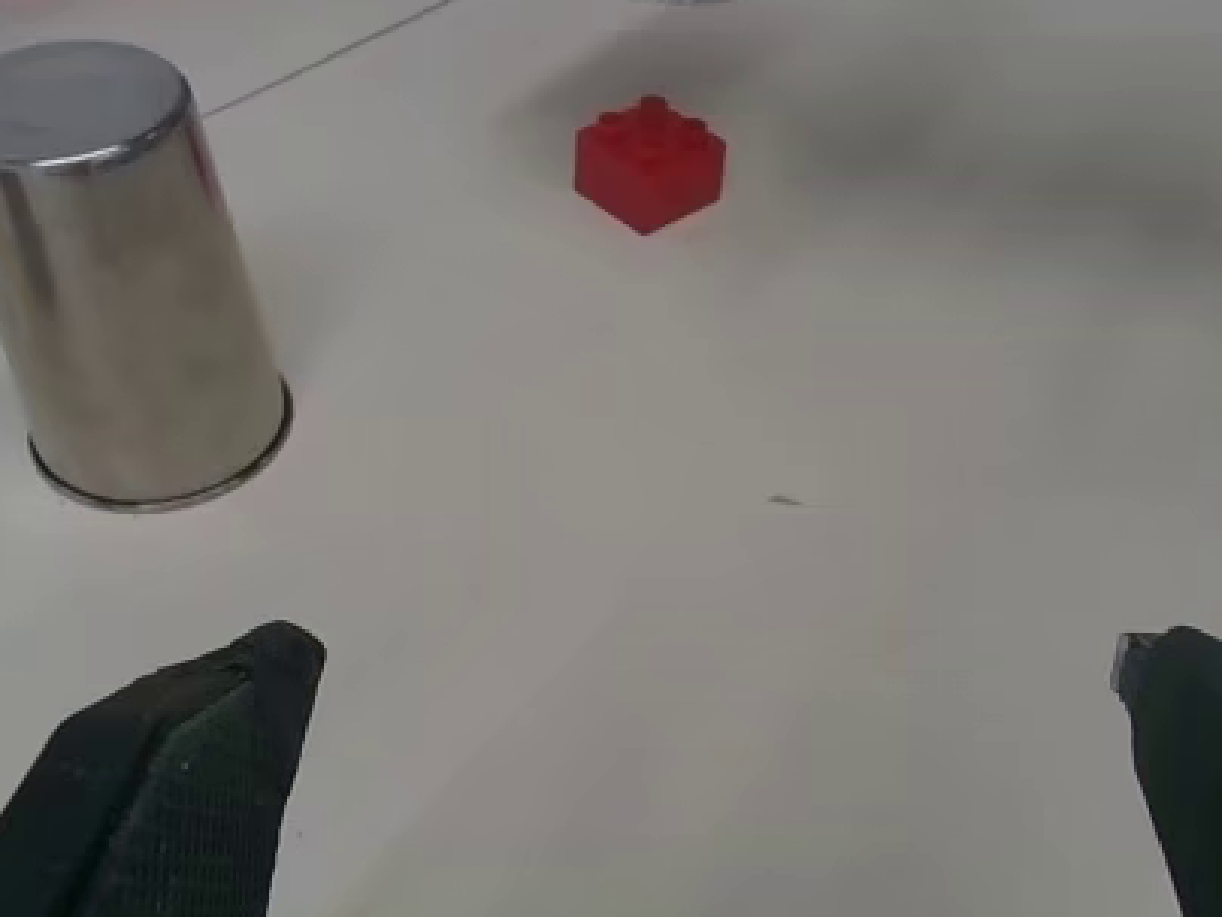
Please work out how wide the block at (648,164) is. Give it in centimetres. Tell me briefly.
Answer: Measured across, the block at (648,164) comes to 4.2 cm.
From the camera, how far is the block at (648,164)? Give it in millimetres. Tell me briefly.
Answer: From where the picture was taken, the block at (648,164) is about 339 mm away.
